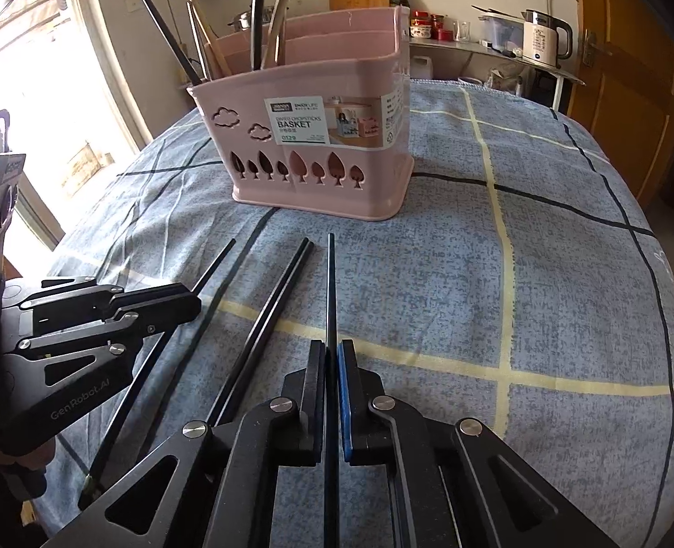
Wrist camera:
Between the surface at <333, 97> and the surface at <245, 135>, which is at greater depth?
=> I'd go with the surface at <245, 135>.
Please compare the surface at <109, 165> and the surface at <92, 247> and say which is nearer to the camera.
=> The nearer one is the surface at <92, 247>.
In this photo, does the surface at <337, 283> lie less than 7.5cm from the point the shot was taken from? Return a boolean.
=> false
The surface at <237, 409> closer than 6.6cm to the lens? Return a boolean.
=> false
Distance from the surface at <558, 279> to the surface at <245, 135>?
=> Approximately 23.0cm.
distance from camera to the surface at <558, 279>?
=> Around 13.6cm.
